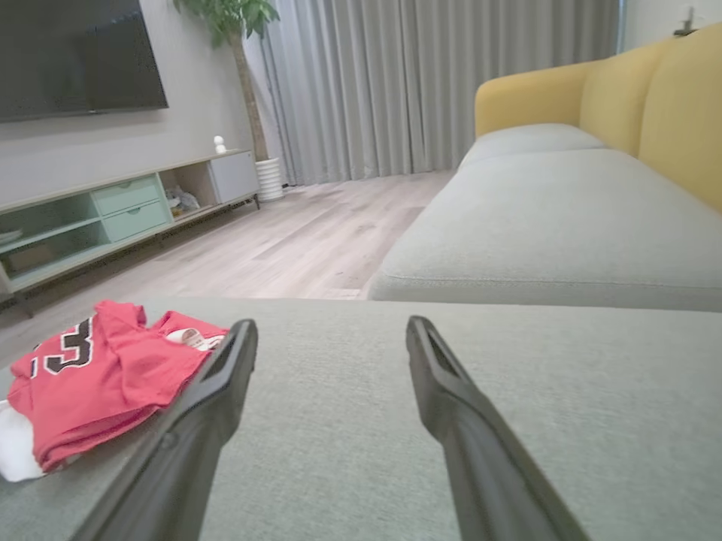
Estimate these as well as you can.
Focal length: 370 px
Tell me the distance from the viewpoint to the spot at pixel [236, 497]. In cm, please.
roughly 20.1 cm

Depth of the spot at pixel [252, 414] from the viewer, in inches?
roughly 10.3 in

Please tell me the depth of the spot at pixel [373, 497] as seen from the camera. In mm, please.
roughly 192 mm

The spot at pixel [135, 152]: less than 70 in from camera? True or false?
false

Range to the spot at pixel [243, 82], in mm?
roughly 3148 mm

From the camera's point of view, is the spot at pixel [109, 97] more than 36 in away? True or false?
true

